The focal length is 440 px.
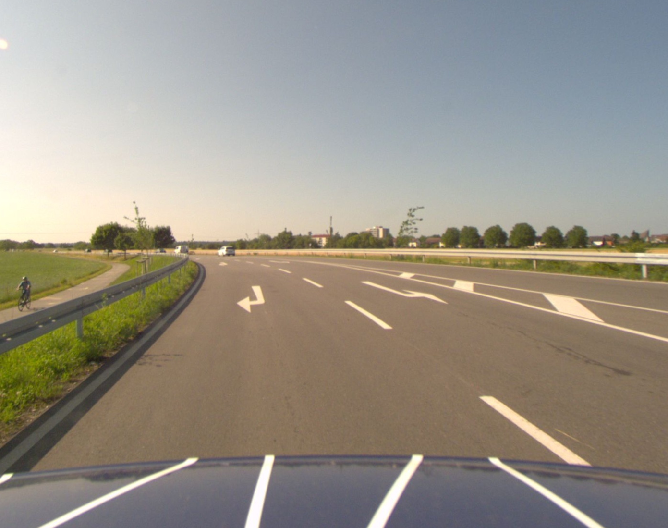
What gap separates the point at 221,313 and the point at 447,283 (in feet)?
25.9

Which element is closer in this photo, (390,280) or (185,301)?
(185,301)

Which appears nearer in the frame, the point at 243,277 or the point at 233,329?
the point at 233,329

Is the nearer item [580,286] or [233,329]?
[233,329]

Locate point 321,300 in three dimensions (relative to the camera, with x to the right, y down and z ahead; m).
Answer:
(-0.40, 0.89, 11.27)

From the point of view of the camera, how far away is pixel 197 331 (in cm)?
779

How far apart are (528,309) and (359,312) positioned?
3425 millimetres

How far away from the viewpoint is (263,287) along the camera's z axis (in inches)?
564

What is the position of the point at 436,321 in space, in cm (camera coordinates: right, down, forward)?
(179, 104, 853)

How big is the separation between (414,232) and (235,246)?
112 ft

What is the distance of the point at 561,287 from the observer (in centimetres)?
1359

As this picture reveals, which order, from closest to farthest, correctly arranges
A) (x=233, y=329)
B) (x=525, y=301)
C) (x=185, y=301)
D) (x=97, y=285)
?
(x=233, y=329), (x=525, y=301), (x=185, y=301), (x=97, y=285)

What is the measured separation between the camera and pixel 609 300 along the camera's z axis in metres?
11.0

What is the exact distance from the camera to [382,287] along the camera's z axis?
13.7 metres

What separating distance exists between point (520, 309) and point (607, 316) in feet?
4.74

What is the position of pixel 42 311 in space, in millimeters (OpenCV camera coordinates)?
(-14848, 2411, 20374)

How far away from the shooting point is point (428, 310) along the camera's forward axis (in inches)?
378

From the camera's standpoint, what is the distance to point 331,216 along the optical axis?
50.3 metres

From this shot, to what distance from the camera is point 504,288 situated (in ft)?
43.6

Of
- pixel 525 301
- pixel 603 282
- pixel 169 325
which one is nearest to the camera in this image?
pixel 169 325

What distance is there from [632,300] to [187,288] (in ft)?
39.3

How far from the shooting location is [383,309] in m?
9.84

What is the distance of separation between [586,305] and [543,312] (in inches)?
57.9
